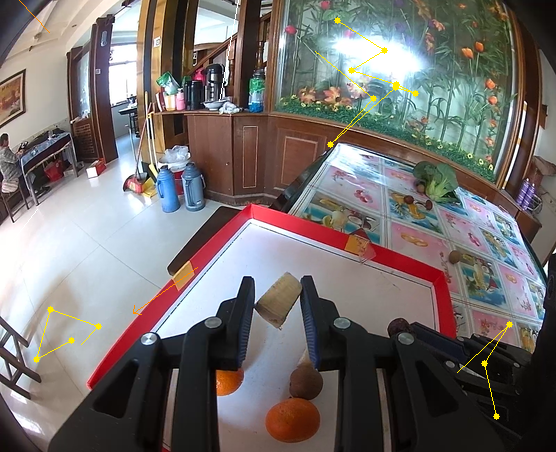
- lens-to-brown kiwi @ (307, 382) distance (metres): 0.111
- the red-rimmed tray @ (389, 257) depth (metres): 0.219
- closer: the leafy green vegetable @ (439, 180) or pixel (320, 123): leafy green vegetable @ (439, 180)
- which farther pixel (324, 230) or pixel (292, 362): pixel (324, 230)
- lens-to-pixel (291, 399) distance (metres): 0.101
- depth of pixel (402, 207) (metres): 0.376
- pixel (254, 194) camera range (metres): 1.632
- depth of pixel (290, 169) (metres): 1.455
